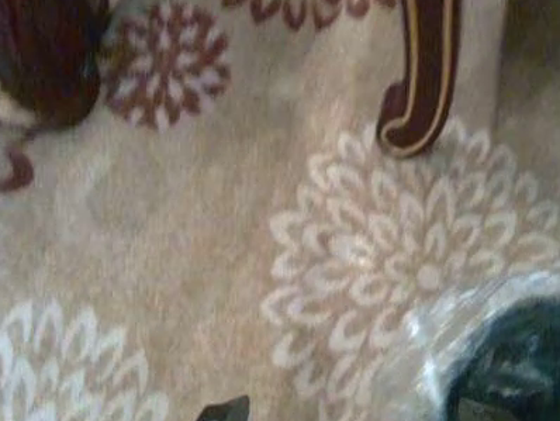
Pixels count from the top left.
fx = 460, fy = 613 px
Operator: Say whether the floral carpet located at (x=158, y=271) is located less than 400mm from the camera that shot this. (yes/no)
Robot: No.
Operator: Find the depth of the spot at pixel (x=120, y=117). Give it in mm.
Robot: ~779mm.
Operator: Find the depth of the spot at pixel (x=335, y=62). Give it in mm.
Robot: ~805mm.
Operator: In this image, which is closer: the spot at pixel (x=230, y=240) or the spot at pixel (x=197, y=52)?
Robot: The spot at pixel (x=230, y=240).
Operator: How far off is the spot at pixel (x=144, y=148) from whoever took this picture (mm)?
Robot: ~752mm.
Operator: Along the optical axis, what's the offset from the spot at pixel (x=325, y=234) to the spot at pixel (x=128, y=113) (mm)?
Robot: ~115mm.
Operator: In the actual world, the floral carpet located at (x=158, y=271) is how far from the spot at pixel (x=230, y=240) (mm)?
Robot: ~104mm.
